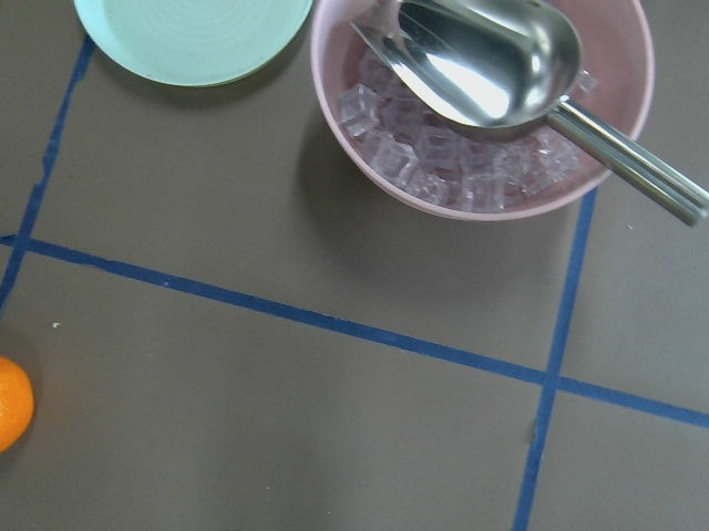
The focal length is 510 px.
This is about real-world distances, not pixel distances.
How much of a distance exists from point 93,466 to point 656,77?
20.05 inches

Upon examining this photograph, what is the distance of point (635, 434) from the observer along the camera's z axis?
365mm

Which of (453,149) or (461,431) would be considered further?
(461,431)

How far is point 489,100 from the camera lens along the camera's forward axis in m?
0.30

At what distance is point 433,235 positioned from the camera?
0.38 metres

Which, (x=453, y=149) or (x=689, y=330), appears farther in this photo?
(x=689, y=330)

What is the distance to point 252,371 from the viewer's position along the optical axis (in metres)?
0.37

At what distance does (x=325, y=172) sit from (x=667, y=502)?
13.44 inches

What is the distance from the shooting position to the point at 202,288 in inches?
14.75

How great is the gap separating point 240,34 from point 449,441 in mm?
341

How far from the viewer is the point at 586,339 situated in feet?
1.22

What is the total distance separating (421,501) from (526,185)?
0.23 meters

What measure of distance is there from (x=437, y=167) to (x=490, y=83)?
0.201 ft

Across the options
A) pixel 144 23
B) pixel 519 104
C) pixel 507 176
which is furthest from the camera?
pixel 144 23

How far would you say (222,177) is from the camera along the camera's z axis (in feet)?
1.26

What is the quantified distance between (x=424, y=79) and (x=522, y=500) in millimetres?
293

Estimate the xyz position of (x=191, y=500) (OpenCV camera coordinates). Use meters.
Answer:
(-0.115, 0.166, 0.358)

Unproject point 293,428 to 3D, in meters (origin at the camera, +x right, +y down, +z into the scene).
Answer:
(-0.045, 0.117, 0.364)

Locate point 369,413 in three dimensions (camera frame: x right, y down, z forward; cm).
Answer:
(1.0, 10.7, 36.6)

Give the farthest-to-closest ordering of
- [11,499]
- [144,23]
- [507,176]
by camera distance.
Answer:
[144,23], [11,499], [507,176]

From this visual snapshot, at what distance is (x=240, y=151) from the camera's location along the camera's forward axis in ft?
1.27

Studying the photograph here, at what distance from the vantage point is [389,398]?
0.37 meters

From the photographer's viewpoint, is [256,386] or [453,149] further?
[256,386]
